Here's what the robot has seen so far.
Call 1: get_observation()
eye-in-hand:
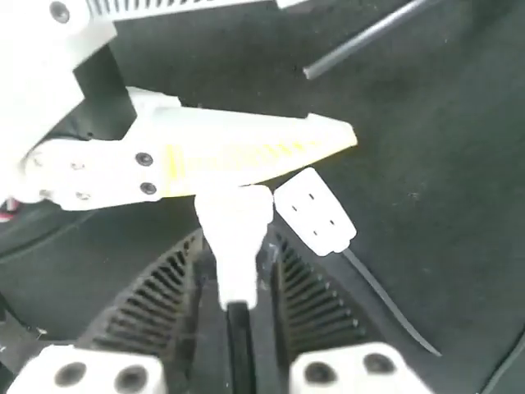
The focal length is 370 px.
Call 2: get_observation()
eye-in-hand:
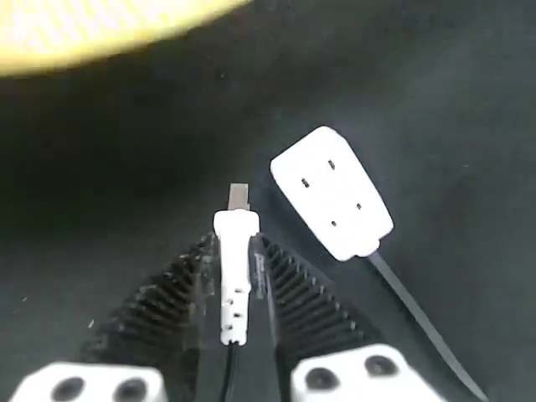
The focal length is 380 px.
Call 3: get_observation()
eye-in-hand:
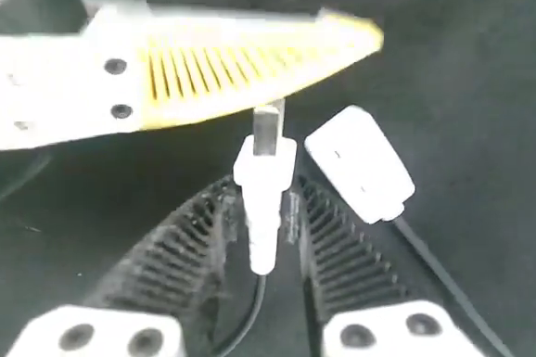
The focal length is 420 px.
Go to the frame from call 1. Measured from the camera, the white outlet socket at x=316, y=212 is 21.7 cm away.
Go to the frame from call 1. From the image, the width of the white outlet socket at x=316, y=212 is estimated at 3.1 cm.
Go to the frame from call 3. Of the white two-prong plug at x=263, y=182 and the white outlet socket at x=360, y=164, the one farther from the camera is the white outlet socket.
